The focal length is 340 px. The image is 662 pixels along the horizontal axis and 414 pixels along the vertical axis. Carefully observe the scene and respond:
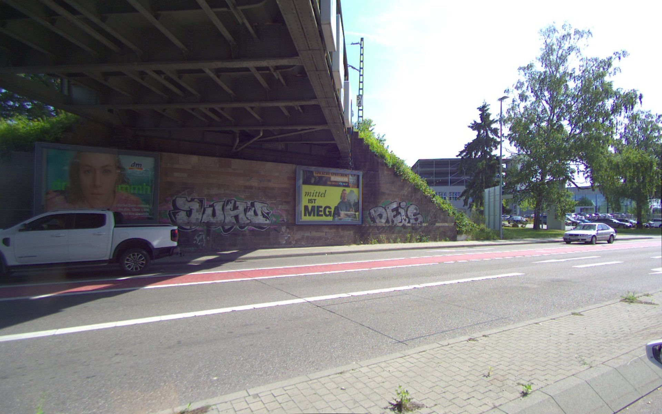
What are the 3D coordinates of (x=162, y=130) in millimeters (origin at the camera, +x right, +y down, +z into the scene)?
(-7823, -3460, 15515)

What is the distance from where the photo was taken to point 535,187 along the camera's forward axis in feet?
116

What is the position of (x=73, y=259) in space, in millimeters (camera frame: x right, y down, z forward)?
(-6926, 1273, 9049)

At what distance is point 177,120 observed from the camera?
1434 centimetres

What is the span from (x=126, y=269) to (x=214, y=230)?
5.66m

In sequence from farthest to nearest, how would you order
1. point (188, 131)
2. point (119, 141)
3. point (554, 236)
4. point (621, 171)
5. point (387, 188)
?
point (621, 171) → point (554, 236) → point (387, 188) → point (188, 131) → point (119, 141)

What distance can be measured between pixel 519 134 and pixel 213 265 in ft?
114

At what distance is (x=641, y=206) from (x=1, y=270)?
6338cm

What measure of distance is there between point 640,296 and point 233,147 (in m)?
15.3

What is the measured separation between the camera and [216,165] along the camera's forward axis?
1533cm

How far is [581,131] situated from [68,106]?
38672 mm

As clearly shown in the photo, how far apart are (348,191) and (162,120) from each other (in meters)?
9.50

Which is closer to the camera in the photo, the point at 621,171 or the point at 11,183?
the point at 11,183

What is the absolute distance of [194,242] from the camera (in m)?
14.8

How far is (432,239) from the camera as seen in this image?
69.4 feet

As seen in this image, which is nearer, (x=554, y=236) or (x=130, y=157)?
(x=130, y=157)

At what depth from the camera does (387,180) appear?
20.2 metres

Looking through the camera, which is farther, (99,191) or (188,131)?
(188,131)

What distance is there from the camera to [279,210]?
16859mm

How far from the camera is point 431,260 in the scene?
12.1 meters

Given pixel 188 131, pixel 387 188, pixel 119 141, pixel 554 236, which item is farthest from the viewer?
pixel 554 236

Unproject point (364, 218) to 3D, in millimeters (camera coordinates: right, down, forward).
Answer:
(1796, 473, 19387)

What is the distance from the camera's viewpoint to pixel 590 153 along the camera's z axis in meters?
30.5
